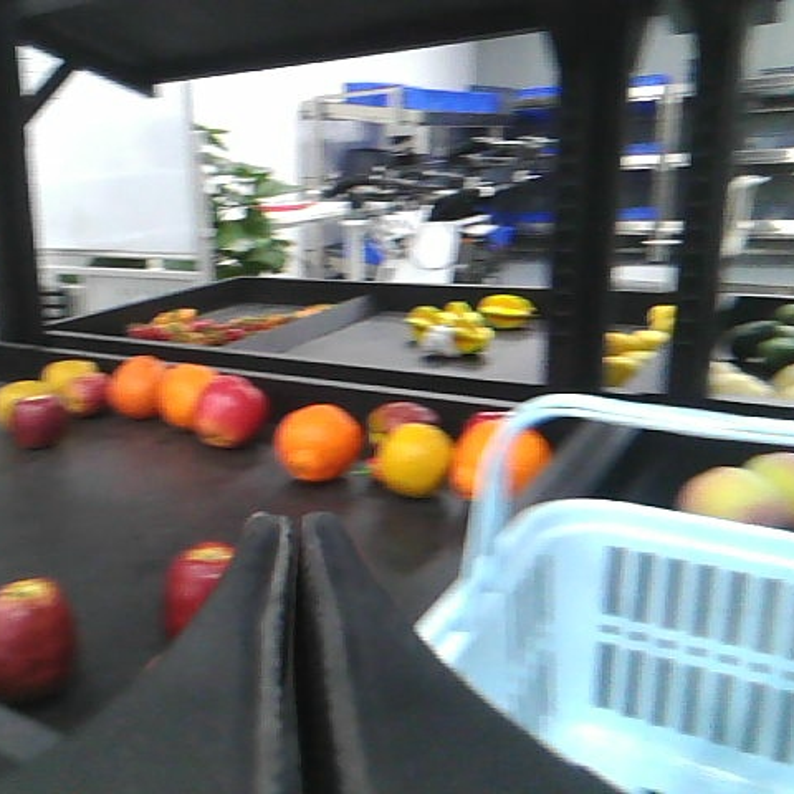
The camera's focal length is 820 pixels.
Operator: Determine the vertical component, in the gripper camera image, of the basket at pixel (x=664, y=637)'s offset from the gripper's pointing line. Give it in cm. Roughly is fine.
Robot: down 25
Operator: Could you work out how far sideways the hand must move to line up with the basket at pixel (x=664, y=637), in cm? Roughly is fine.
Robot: right 22
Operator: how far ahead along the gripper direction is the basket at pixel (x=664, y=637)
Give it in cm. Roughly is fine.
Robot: 29
